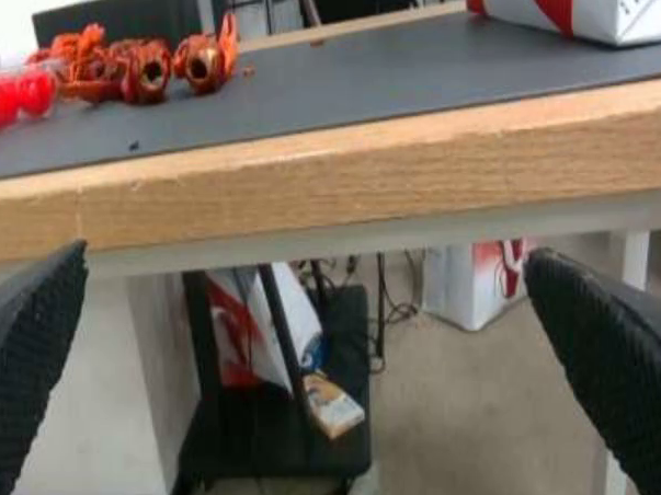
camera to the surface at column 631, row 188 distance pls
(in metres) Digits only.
0.184
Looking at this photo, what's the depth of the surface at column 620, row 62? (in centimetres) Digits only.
22.9
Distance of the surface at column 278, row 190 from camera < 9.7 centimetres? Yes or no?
No.
